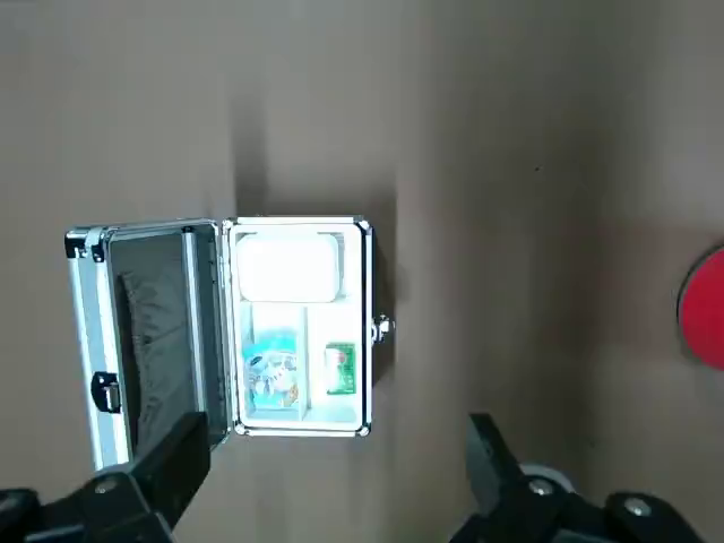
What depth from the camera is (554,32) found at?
0.538 meters

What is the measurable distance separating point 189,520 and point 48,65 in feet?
2.218

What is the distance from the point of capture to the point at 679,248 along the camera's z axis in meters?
0.578

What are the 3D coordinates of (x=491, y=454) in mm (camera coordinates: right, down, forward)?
(33, 45, 112)

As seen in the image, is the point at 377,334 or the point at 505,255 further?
the point at 505,255

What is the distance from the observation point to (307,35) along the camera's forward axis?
1.801ft

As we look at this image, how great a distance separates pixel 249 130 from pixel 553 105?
0.391 metres

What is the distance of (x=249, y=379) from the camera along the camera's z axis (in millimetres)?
531

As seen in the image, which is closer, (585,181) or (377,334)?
(377,334)

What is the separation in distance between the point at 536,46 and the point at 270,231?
0.400 m

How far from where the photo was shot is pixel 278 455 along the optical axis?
64.8 cm

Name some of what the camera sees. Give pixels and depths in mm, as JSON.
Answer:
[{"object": "bluish packet", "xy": [272, 375], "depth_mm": 533}]

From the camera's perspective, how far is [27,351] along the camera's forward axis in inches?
24.88

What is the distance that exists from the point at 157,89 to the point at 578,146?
1.801 ft

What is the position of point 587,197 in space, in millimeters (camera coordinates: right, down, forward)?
(292, -105, 570)

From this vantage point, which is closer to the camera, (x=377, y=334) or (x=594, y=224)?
(x=377, y=334)

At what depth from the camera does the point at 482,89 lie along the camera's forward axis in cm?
55.2

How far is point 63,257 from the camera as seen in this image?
606 millimetres
